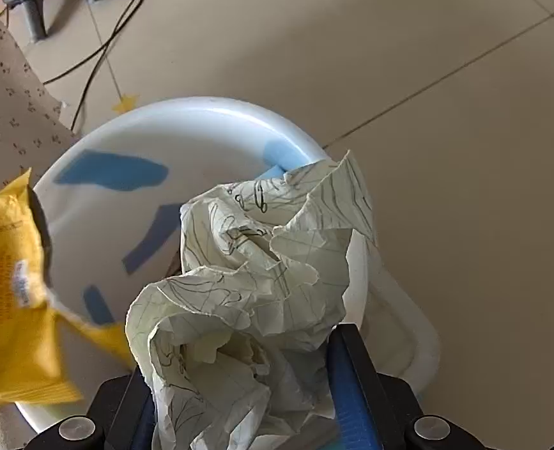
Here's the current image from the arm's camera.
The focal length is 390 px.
> the spot at pixel <468, 56> further from lens than the spot at pixel <531, 224>
yes
> What's the length of the vector from the spot at pixel <438, 286> to the spot at pixel <531, 224>? (in centimetres) Reply in plain English.
My estimate is 13.1 cm.
> So how far away from us is the spot at pixel <438, 286> in this picture? (in centimetres) Reply in plain English.
Depth: 47.7 cm.
> What is the depth value of the spot at pixel <546, 411>? (in centimetres) Reply in plain English.
About 40.0 cm.
> The spot at pixel <151, 417> — depth? (in centimetres) Reply in plain English.
It's about 8.8 cm away.
> How far is the spot at pixel <530, 46> to the spot at pixel <68, 8>? (in centimetres) Reply in plain English.
Close to 86.4 cm.
